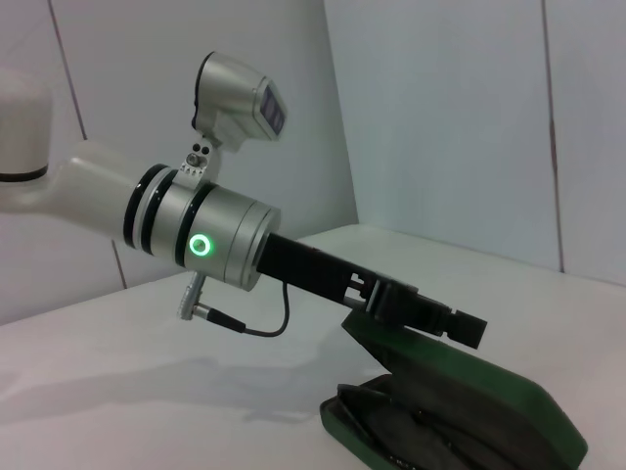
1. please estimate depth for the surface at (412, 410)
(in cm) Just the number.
37.1
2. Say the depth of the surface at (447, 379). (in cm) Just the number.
32.9
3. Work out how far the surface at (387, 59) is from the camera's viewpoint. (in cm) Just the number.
77.0
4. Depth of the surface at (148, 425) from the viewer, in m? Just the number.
0.457
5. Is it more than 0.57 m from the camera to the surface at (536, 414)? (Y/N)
N.
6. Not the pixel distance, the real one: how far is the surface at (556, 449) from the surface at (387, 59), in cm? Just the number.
57.8
